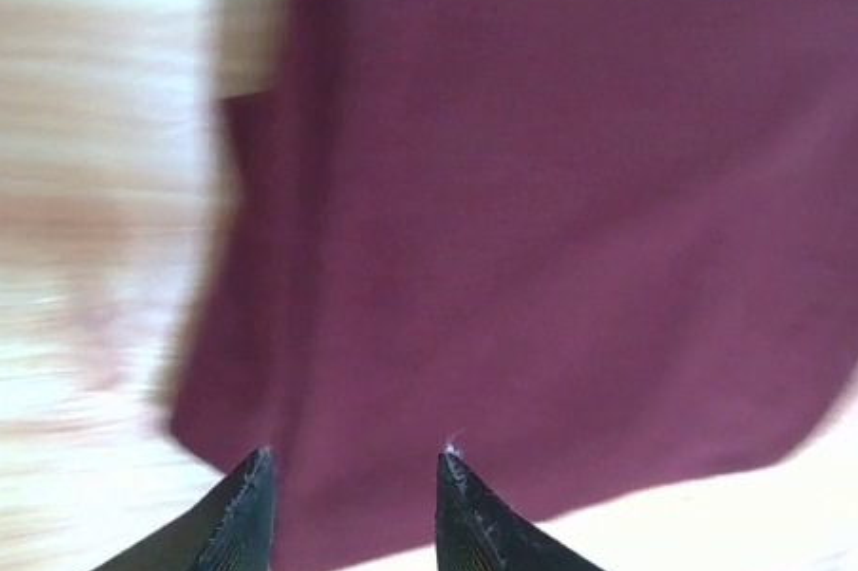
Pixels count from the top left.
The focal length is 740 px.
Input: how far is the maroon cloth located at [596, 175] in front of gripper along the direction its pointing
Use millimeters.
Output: 88
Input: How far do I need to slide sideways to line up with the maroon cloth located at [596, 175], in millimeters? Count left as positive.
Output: -65
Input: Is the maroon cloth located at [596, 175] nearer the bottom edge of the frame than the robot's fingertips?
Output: no
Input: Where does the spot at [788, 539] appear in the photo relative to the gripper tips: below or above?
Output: below
